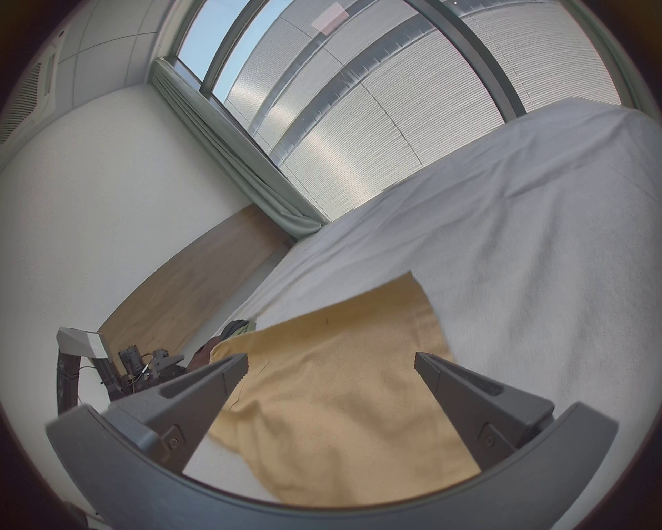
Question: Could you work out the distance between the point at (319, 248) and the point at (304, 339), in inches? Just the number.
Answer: 20.4

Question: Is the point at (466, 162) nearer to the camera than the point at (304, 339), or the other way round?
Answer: point at (304, 339)

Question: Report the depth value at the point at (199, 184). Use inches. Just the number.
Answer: 41.4

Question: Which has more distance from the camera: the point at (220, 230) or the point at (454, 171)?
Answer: point at (220, 230)

